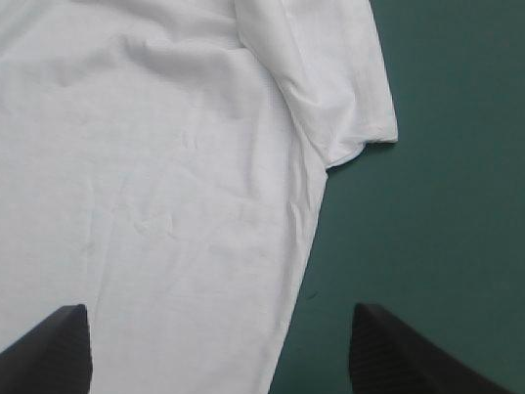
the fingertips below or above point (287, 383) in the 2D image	above
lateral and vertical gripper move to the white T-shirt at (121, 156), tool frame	0.076m left; 0.025m down
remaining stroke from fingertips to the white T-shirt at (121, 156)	0.287m
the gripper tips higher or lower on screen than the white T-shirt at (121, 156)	lower
